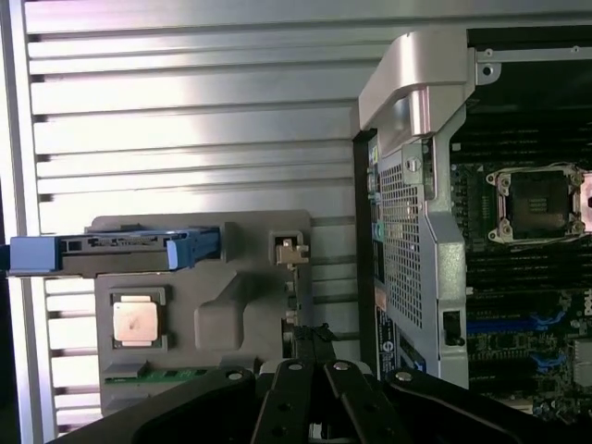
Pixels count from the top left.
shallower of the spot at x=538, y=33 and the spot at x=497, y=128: the spot at x=538, y=33
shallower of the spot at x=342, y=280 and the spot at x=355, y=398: the spot at x=355, y=398
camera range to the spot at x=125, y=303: 35.0 cm
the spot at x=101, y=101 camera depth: 36.7 cm
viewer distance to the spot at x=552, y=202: 35.4 cm
